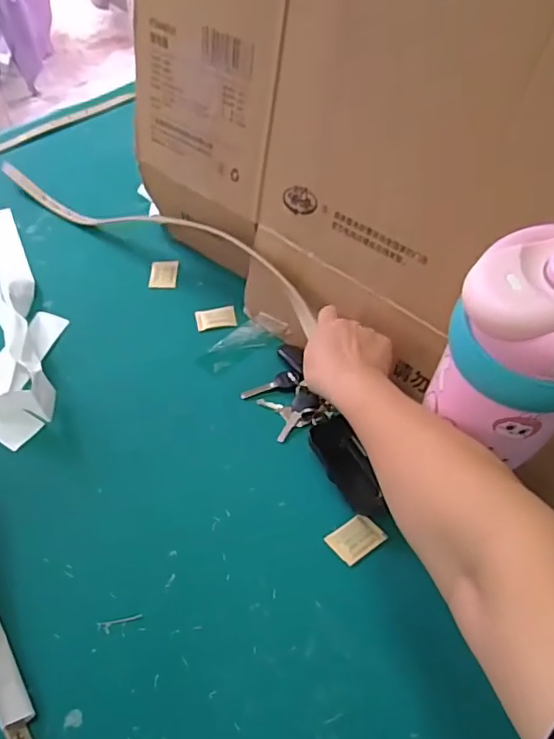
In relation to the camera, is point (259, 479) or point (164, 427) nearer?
point (259, 479)

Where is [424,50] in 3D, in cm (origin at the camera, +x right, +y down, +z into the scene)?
(10.7, -22.8, 48.9)

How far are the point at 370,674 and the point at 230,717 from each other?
0.12m

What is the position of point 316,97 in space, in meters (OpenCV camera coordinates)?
(0.030, -0.231, 0.560)

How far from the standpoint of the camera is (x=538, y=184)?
0.45 m

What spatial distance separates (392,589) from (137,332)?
0.44 m

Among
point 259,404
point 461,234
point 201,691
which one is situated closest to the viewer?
point 201,691

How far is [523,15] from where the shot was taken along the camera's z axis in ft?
1.43

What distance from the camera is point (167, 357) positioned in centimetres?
66.4

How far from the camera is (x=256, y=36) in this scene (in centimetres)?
57.8

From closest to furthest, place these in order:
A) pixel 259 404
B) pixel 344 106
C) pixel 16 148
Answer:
pixel 344 106
pixel 259 404
pixel 16 148

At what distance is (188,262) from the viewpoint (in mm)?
780

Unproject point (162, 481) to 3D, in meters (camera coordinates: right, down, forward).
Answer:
(-0.120, 0.119, 0.538)

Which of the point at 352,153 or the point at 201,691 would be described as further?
the point at 352,153

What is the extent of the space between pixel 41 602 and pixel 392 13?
560mm

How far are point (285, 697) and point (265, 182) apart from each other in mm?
511

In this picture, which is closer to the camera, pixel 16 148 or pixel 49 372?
pixel 49 372

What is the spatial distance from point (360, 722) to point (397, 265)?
1.326ft

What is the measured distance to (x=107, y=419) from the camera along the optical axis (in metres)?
0.59

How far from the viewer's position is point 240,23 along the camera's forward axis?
1.919 feet

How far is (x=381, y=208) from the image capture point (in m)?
0.55

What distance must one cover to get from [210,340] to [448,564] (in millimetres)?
445

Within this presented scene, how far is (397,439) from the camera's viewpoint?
375 millimetres
